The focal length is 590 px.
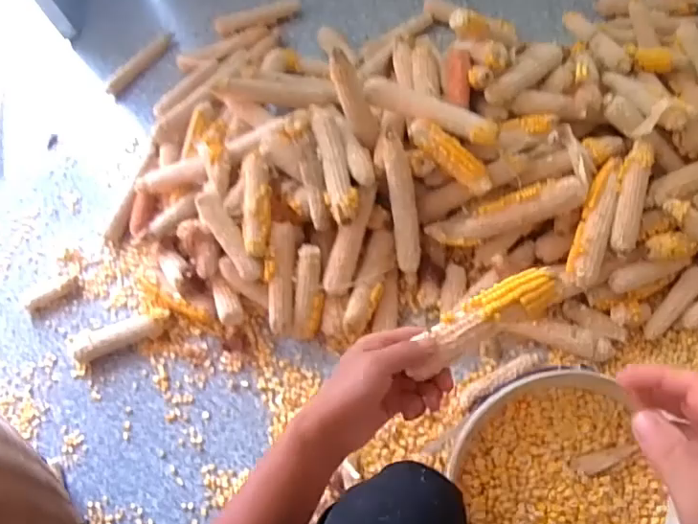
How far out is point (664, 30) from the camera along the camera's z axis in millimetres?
924

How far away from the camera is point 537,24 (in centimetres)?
103.9

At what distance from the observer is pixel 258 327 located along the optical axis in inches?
35.89

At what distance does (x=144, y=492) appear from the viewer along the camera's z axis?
870 millimetres

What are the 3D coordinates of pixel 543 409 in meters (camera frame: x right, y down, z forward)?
(0.201, 0.153, 0.578)

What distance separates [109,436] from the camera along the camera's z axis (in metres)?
0.92

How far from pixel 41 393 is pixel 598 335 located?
3.202 feet

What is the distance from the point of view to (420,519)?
363 millimetres

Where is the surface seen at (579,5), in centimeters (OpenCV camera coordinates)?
(41.1, -52.6, 102.7)

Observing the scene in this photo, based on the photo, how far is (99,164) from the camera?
117.8cm

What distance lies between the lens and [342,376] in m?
0.47

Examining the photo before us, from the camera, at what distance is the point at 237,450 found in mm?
852

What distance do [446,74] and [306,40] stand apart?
0.40 m

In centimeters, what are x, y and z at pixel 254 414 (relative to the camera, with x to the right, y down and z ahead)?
(-14.8, 22.2, 86.7)
